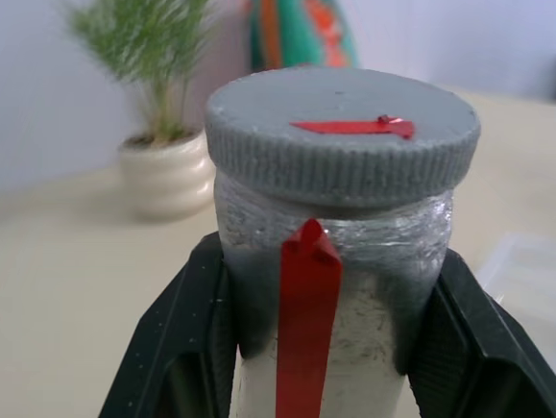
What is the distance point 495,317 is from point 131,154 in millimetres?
356

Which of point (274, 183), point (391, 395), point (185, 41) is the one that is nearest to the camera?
point (274, 183)

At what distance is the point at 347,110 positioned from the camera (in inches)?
2.54

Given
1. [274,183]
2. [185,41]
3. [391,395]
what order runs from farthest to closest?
[185,41], [391,395], [274,183]

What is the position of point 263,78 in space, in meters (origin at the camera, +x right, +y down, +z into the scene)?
(-0.003, -0.028, 0.080)

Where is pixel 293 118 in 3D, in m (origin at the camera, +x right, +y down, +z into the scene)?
(0.002, -0.014, 0.060)

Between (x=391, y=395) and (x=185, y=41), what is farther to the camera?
(x=185, y=41)

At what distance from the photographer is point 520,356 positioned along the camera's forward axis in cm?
5.7

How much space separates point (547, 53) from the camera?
2.829 feet

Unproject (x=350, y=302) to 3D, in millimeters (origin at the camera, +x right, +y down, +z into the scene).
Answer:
(12, 15, 61)

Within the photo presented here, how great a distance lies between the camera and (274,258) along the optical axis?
0.062m

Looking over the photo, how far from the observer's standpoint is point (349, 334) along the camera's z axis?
6.4cm

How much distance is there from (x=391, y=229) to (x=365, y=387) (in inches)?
1.37

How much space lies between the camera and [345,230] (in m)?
0.057

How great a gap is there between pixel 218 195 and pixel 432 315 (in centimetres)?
4.5

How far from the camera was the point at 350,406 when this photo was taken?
0.245ft

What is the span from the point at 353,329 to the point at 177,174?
1.086 ft

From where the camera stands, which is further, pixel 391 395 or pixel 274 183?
pixel 391 395

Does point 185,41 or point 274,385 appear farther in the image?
point 185,41

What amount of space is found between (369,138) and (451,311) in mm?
33

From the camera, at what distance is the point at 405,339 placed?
6.9 centimetres

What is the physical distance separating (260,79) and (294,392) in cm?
6.3

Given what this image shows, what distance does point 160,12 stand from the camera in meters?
0.315
